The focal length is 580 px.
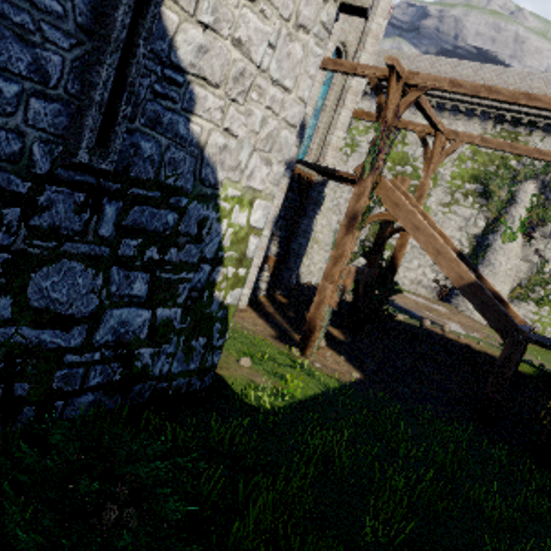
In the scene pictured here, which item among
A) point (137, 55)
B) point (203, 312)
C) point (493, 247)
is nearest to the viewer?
point (137, 55)

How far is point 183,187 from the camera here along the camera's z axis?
809 cm

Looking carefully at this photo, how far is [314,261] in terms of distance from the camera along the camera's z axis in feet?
97.3

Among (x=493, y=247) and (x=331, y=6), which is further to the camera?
(x=493, y=247)

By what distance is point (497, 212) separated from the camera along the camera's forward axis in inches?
1610

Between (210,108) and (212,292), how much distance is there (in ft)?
10.4

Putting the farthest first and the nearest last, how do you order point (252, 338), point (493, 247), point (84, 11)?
1. point (493, 247)
2. point (252, 338)
3. point (84, 11)

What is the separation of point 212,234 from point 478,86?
8.94 metres

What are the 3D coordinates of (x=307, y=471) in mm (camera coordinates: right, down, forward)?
(408, 2772, 8316)

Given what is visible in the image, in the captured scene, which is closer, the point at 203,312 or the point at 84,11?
the point at 84,11

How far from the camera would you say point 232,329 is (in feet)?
53.2

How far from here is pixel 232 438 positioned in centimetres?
898

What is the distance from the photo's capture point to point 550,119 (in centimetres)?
3966

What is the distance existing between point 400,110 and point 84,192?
10.9 m

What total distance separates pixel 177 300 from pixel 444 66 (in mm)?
38936

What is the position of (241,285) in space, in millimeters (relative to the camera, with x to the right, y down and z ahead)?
(-664, 186, 10633)

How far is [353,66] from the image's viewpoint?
16128 mm

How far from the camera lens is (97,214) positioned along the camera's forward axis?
6.81m

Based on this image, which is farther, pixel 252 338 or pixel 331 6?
pixel 252 338

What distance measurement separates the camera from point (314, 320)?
16.2 metres

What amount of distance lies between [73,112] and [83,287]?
84.9 inches

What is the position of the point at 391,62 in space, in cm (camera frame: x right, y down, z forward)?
(269, -509, 1446)

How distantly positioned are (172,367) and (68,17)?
569 cm
